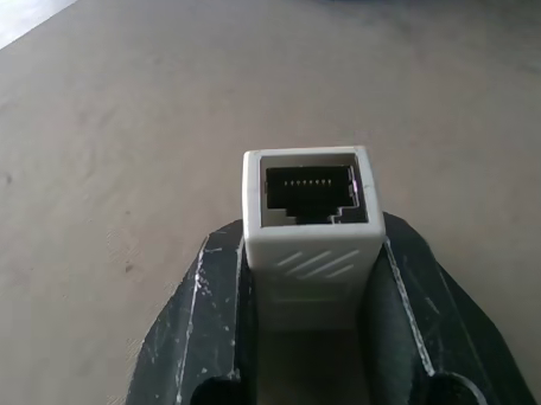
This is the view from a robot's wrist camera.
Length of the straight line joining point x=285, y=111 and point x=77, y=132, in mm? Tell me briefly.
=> Roughly 57 mm in a straight line.
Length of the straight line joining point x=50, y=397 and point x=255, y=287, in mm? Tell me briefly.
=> Roughly 45 mm in a straight line.
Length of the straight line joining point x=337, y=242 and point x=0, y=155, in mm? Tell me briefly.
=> Roughly 96 mm in a straight line.
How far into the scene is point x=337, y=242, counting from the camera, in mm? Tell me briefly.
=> Somewhere near 71 mm.
